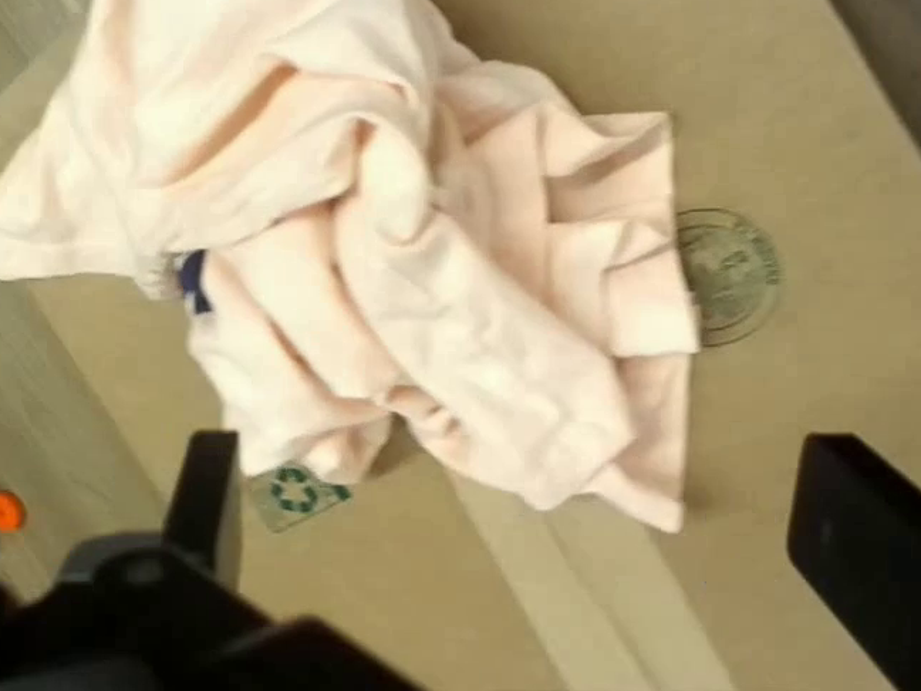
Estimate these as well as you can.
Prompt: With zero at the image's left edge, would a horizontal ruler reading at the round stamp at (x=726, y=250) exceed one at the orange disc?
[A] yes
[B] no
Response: A

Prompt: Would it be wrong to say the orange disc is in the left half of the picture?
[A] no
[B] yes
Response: A

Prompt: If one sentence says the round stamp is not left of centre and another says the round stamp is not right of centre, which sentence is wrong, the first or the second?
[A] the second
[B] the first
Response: A

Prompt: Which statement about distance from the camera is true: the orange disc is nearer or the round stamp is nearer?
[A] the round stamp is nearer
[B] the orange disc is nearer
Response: A

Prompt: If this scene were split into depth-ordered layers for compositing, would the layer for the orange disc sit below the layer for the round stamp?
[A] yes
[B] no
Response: A

